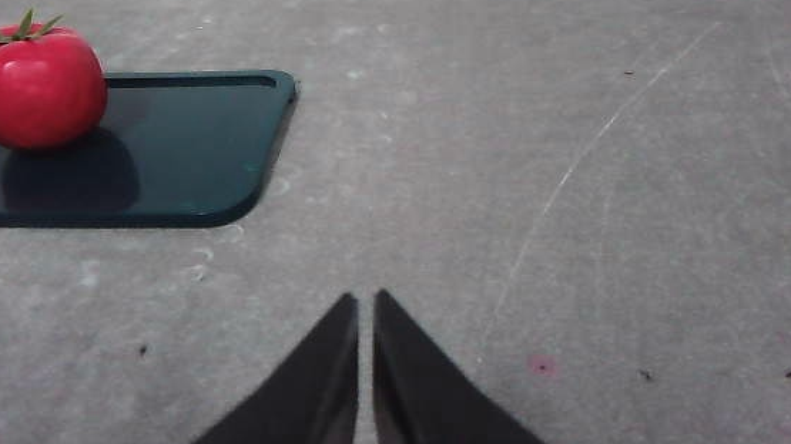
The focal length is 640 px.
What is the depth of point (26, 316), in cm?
28.3
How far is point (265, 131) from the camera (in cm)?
39.0
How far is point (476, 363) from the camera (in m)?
0.249
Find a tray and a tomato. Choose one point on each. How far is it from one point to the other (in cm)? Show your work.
Tray: at (181, 152), depth: about 37.9 cm
Tomato: at (32, 88), depth: about 35.0 cm
Offset in the image plane: about 8.0 cm
Depth offset = 37.9 - 35.0 = 2.9 cm
Distance = sqrt(offset in the image plane^2 + depth offset^2) = sqrt(8.0^2 + 2.9^2) = 8.5 cm
